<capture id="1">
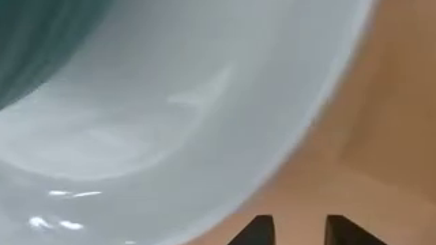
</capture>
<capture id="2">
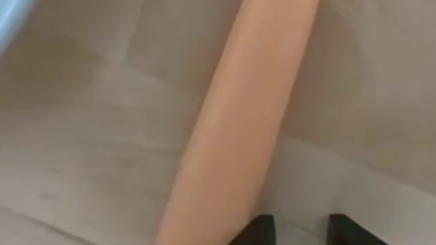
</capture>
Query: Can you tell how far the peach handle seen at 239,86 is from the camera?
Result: Looks like 3.6 inches.
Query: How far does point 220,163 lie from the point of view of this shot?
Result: Around 3.8 inches.
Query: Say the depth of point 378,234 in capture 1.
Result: About 5.1 inches.
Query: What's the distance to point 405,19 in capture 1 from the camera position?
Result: Around 4.7 inches.
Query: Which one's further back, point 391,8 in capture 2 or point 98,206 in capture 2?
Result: It's point 98,206 in capture 2.
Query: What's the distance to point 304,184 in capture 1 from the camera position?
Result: I'd say 5.4 inches.
